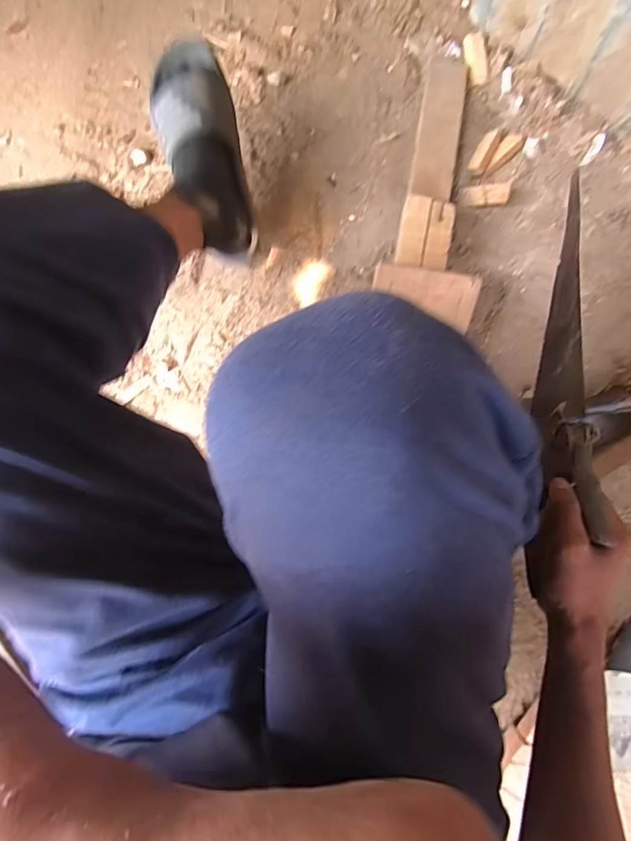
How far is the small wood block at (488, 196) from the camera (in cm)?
63.4
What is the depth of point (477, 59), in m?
0.62
